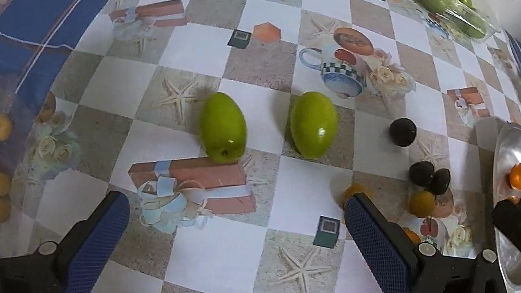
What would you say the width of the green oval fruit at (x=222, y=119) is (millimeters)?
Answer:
34 millimetres, roughly.
